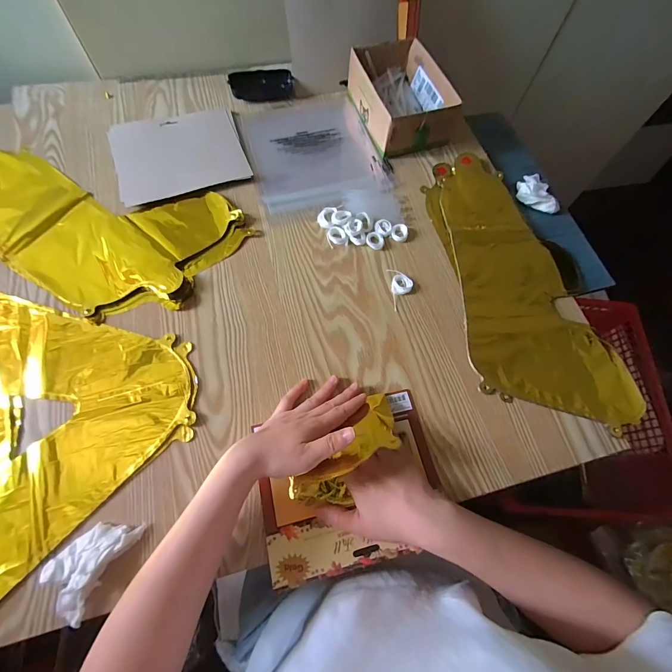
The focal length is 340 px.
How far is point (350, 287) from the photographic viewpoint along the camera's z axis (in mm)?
483

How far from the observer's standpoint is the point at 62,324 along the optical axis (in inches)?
17.38

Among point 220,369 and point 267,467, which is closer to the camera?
point 267,467

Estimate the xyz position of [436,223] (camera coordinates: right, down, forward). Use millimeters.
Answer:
(156, -175, 534)

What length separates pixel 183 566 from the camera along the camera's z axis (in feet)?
0.931

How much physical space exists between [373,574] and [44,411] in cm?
41.3

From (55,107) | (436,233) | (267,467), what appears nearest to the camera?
(267,467)

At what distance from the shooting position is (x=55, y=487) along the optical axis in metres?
0.368

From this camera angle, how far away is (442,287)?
48.9cm

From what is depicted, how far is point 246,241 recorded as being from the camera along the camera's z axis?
1.660 ft

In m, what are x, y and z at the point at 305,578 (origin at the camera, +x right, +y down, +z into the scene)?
(-0.031, 0.241, 0.343)

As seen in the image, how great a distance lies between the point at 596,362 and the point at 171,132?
73.3 cm

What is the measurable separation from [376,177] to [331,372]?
342 millimetres

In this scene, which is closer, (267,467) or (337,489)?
(267,467)

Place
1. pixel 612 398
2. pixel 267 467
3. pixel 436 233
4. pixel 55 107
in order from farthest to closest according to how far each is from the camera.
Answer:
pixel 55 107 > pixel 436 233 > pixel 612 398 > pixel 267 467

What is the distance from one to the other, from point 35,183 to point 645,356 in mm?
1250

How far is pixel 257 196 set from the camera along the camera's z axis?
541 millimetres

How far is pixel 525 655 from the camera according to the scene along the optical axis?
20.6 cm

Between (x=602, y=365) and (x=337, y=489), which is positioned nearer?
(x=337, y=489)

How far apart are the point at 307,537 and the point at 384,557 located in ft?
0.267

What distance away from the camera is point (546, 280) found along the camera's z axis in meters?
0.497

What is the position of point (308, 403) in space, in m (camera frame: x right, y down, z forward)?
(-0.031, 0.078, 0.399)

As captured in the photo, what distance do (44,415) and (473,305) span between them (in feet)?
1.791
